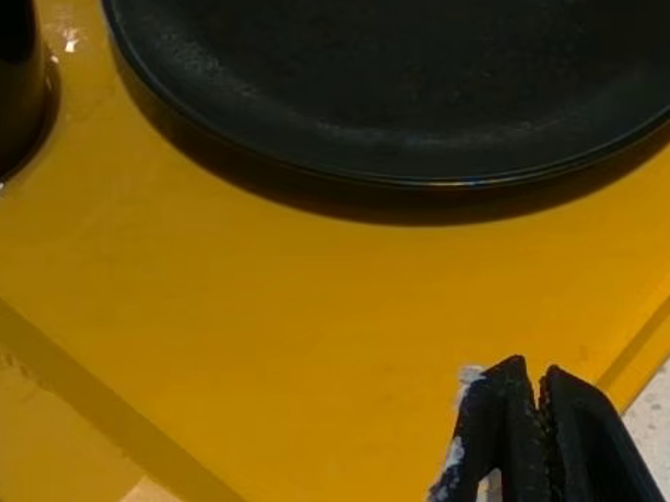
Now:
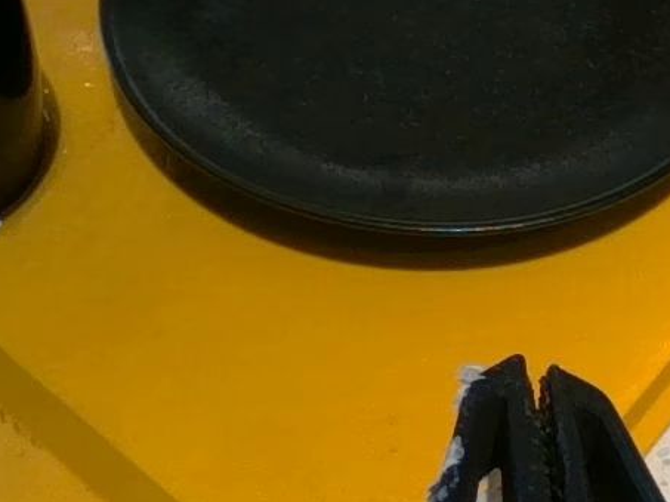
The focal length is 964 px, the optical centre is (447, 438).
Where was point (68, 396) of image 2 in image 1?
[72, 349]
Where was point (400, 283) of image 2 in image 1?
[394, 240]
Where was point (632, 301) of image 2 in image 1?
[620, 255]
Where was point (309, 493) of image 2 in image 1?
[308, 440]
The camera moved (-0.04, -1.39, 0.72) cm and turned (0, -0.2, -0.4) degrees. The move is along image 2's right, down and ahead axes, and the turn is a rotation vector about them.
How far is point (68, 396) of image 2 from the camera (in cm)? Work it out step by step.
In image 1: (72, 349)
Lens distortion: small
Without the rotation = (72, 349) rotated by (0, 0.2, 0.4) degrees = (76, 347)
Parallax in y = 347 - 396 = -49 px
Pixels from centre = 347 - 438 = -91 px
Depth = (focal length * move down - pixels from centre * move ahead) / parallax = (964 * (-1.39) - (-91) * 0.72) / (-49) = (-1339.96 - (-65.52)) / (-49) = -1274.44 / (-49) = 26.0 cm
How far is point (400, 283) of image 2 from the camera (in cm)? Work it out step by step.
In image 1: (394, 240)
Lens distortion: small
Without the rotation = (394, 240) rotated by (0, 0.2, 0.4) degrees = (399, 240)
Parallax in y = 240 - 283 = -43 px
Pixels from centre = 240 - 438 = -198 px
Depth = (focal length * move down - pixels from centre * move ahead) / parallax = (964 * (-1.39) - (-198) * 0.72) / (-43) = (-1339.96 - (-142.56)) / (-43) = -1197.4 / (-43) = 27.8 cm
